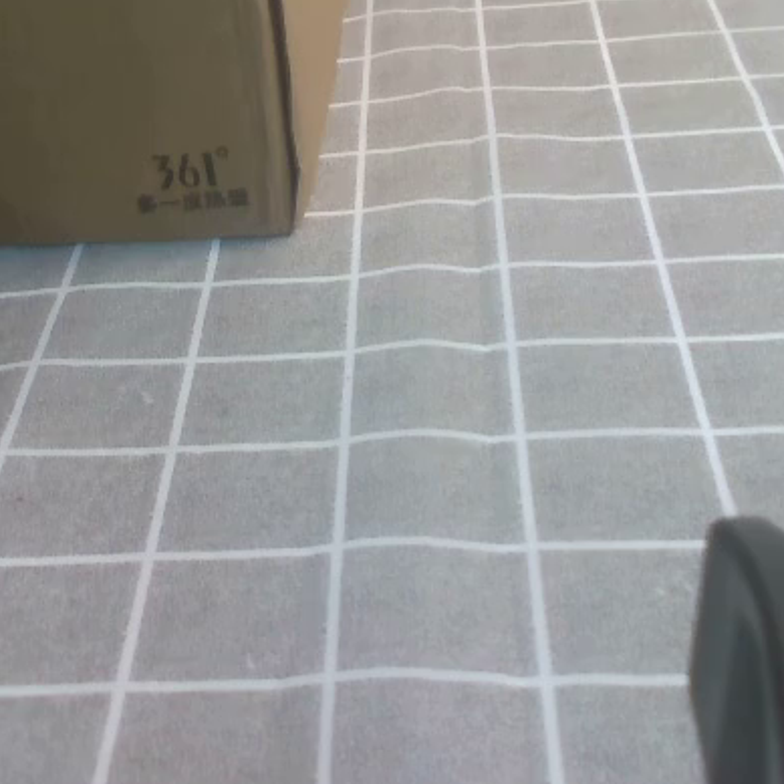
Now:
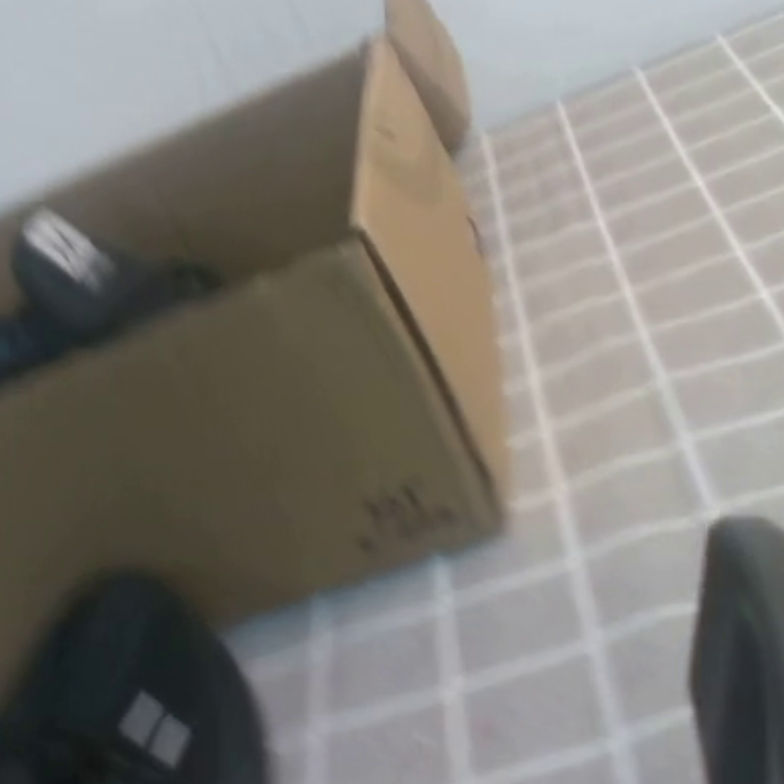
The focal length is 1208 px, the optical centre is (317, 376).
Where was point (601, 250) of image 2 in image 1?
[467, 1]
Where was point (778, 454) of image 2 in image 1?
[579, 234]
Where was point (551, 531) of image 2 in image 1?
[338, 244]
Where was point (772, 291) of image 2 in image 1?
[621, 89]
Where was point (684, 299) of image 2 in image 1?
[535, 71]
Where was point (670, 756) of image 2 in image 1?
[391, 467]
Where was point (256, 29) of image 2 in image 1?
out of view
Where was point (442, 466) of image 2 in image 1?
[252, 140]
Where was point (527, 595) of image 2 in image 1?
[295, 296]
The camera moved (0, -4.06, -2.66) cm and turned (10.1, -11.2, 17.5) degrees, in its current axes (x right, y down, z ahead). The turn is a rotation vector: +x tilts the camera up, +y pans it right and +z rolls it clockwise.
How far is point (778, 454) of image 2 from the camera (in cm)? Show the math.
Match in image 1: (579, 234)
Lens distortion: small
Corrected for the turn = (579, 234) rotated by (-10.1, 11.2, -17.5) degrees = (807, 330)
Shift in y = 330 - 454 = -124 px
Pixels from centre = 330 - 376 = -46 px
Depth = (focal length * move down - pixels from centre * move ahead) / shift = (1208 * (-4.06) - (-46) * (-2.66)) / (-124) = (-4904.48 - 122.36) / (-124) = -5026.84 / (-124) = 40.5 cm
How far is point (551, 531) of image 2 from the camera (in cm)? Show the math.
Match in image 1: (338, 244)
Lens distortion: small
Corrected for the turn = (338, 244) rotated by (-10.1, 11.2, -17.5) degrees = (565, 418)
Shift in y = 418 - 531 = -113 px
Pixels from centre = 418 - 376 = 42 px
Depth = (focal length * move down - pixels from centre * move ahead) / shift = (1208 * (-4.06) - 42 * (-2.66)) / (-113) = (-4904.48 - (-111.72)) / (-113) = -4792.76 / (-113) = 42.4 cm
